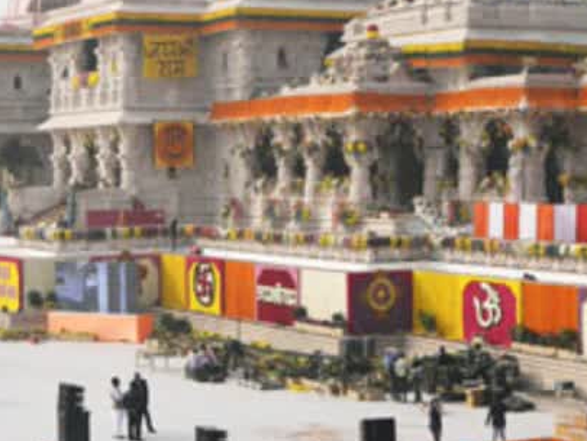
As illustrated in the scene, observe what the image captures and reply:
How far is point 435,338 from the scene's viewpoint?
41.9 m

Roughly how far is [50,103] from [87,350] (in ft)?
110

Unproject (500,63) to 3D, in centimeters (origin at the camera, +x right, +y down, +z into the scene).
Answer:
(702, -533, 5494)

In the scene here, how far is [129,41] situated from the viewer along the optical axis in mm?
65546

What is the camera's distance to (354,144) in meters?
53.8

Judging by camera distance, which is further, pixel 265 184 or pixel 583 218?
pixel 265 184

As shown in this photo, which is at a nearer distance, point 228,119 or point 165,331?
point 165,331

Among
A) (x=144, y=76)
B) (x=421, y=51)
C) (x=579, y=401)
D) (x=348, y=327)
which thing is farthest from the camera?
(x=144, y=76)

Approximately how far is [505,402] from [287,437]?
4671mm

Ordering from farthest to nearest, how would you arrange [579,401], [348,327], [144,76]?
[144,76] > [348,327] > [579,401]

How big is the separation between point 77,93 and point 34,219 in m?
7.60

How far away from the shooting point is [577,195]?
167 ft

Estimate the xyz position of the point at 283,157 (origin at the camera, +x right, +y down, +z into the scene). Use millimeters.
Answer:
(-382, -2356, 60352)

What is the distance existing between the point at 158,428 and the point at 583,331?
10.7 meters

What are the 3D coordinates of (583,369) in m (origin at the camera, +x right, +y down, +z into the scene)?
(6.47, 3.32, 36.15)

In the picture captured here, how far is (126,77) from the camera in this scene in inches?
2582

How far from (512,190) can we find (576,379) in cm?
1523

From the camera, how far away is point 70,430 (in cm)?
2848

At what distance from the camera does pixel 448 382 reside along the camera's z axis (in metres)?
35.8

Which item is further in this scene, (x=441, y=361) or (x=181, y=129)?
(x=181, y=129)

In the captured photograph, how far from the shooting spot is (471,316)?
4088cm

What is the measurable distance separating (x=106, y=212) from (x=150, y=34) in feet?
41.6

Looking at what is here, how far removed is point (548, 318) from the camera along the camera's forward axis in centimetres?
3832
